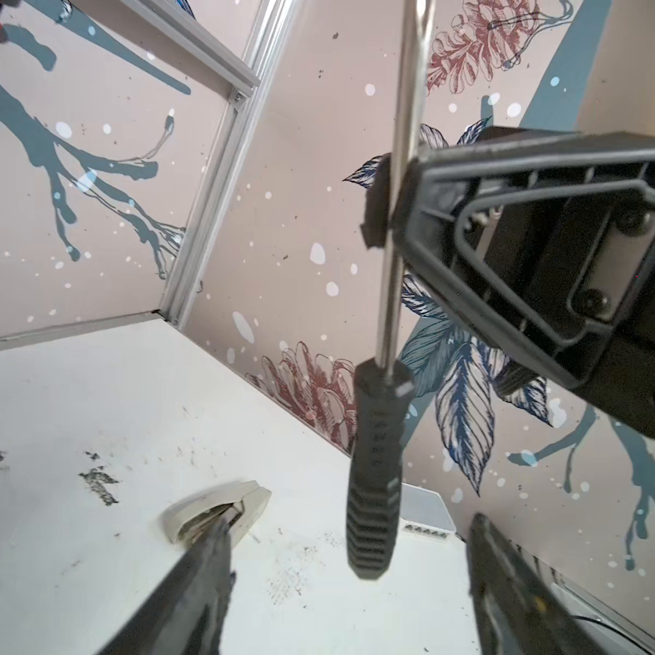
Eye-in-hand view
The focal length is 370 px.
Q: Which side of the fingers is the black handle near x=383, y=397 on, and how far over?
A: The lateral move that lines the hand up with the black handle near x=383, y=397 is 10 millimeters to the right.
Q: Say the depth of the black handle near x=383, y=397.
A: Along the camera's viewing axis, the black handle near x=383, y=397 is 89 millimeters out.
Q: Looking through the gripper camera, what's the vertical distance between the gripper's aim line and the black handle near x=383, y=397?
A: According to the wrist camera, the black handle near x=383, y=397 sits relative to the claw's center line at 32 millimeters up.
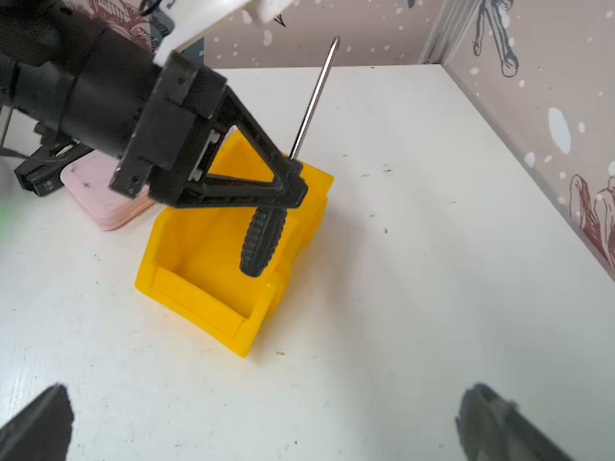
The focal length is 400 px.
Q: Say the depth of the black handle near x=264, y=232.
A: Along the camera's viewing axis, the black handle near x=264, y=232 is 246 millimeters out.
